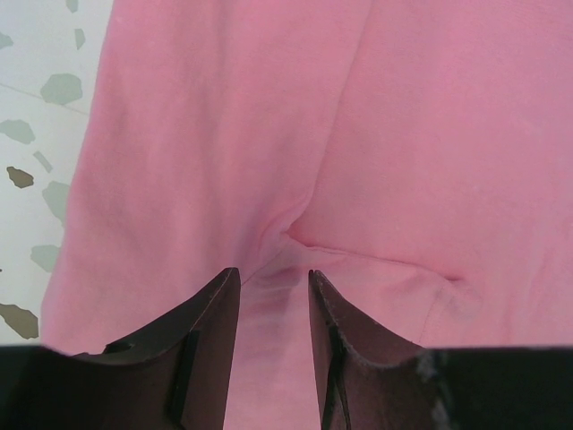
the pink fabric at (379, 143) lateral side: right
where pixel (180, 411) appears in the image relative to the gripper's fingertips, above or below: below
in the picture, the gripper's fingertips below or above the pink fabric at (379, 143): below
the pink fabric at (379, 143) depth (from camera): 16.8 centimetres
